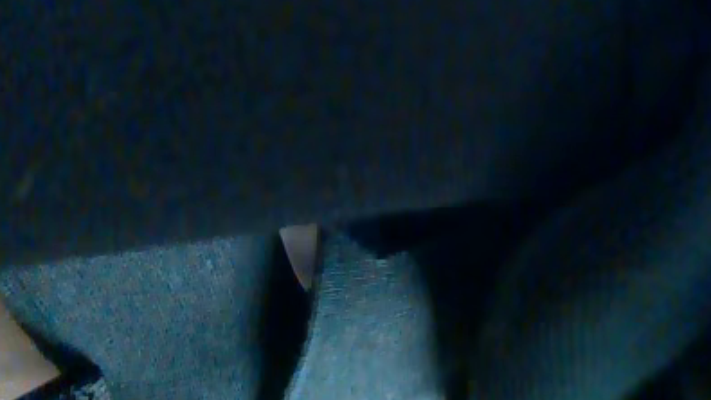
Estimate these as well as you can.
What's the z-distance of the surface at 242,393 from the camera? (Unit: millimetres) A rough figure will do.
108 mm
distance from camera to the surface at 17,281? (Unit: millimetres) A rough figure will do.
82 mm
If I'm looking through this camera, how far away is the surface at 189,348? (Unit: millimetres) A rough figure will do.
99 mm
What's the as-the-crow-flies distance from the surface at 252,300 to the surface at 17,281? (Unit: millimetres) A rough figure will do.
34 mm
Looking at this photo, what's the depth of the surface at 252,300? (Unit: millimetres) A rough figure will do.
98 mm
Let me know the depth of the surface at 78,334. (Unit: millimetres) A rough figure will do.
90 mm
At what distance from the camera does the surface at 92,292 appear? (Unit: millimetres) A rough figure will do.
87 mm
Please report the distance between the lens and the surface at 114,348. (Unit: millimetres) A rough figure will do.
94 mm
